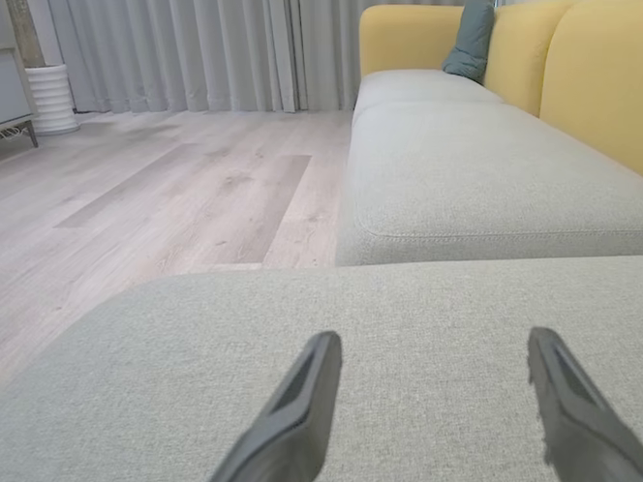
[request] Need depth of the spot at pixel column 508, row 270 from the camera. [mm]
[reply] Looks like 444 mm.
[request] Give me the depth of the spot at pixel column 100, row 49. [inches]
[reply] Close to 150.7 in.
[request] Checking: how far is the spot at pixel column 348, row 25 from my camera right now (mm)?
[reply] It's about 3578 mm away.
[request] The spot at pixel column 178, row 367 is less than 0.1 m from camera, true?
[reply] No
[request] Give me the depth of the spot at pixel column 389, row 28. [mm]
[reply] Approximately 2703 mm.
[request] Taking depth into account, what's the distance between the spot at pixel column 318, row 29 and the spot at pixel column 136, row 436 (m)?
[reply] Somewhere around 3.682 m.
